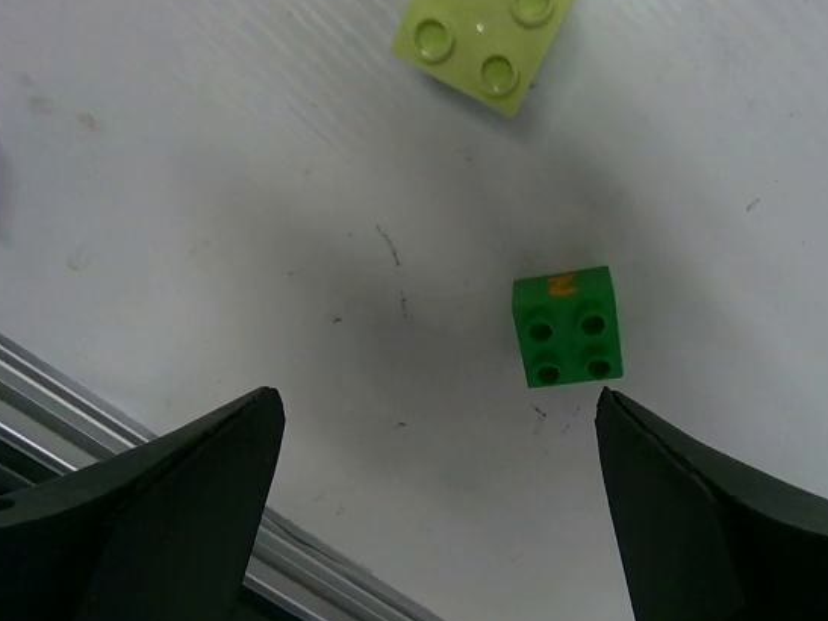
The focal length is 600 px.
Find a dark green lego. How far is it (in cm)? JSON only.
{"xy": [565, 314], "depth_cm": 18.1}
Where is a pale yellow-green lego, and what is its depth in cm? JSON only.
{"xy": [482, 21], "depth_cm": 12.7}
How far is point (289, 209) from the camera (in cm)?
19.4
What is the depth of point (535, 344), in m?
0.185
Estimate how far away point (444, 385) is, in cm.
22.5
